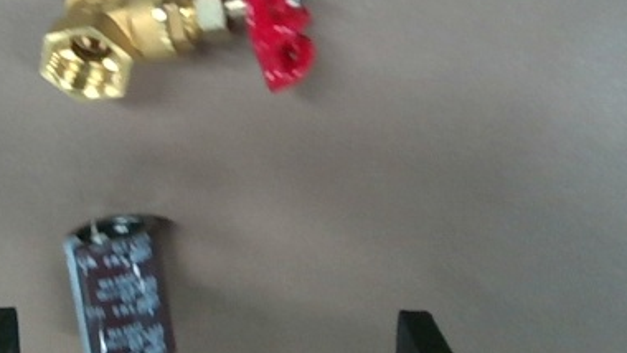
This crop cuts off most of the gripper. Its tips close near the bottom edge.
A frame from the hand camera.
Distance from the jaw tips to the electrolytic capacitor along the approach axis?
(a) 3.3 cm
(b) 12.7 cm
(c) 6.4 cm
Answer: a
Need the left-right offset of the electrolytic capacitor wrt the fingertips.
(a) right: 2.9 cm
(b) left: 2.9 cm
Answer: b
